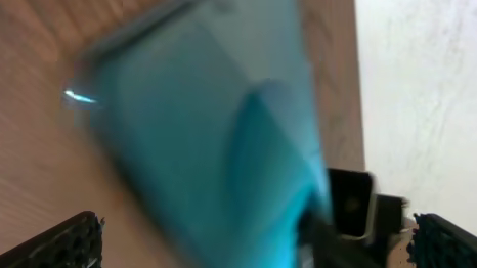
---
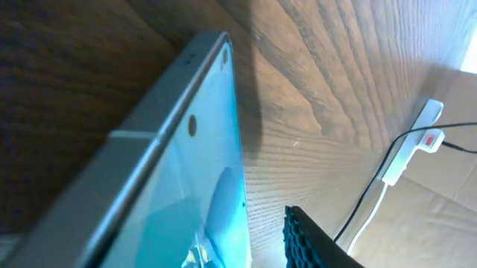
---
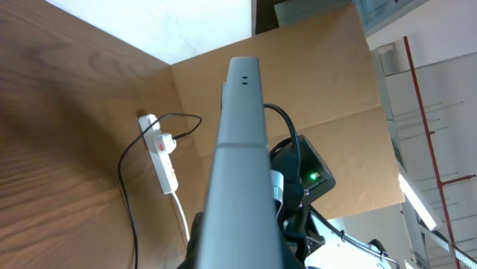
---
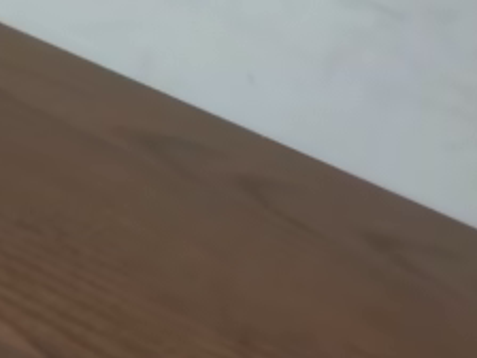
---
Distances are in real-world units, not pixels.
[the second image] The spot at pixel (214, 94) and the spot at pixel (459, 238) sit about 41 inches from each other.
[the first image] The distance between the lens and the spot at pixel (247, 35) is 3 inches.
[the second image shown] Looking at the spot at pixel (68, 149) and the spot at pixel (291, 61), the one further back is the spot at pixel (291, 61).
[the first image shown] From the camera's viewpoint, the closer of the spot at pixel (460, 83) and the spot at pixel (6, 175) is the spot at pixel (6, 175).
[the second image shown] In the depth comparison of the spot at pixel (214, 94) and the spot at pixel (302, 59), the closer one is the spot at pixel (214, 94).
